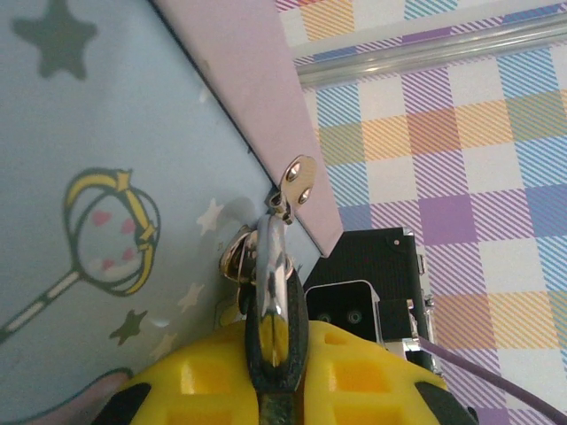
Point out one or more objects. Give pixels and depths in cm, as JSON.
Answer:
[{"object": "padlock", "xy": [275, 292], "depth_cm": 7.0}]

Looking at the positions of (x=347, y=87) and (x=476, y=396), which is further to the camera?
(x=347, y=87)

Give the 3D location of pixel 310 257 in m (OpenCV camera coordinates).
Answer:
(0.014, 0.019, 0.148)

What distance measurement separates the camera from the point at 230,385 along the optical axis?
0.07m

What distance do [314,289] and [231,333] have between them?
0.466 feet

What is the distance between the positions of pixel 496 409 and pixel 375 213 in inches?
14.38

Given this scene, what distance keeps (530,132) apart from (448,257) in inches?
10.75

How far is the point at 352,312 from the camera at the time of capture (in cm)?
20.5

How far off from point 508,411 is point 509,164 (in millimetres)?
408

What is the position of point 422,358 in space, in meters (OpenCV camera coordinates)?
(0.172, 0.173, 0.414)

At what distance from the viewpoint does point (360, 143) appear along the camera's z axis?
0.71 m

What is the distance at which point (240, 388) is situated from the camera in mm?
62

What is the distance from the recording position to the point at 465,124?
2.158 feet

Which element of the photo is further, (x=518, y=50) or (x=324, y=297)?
(x=518, y=50)

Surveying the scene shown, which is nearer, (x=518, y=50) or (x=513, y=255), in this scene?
(x=513, y=255)

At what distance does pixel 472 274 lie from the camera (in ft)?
1.94

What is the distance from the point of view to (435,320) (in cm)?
58.9

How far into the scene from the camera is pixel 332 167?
0.71m
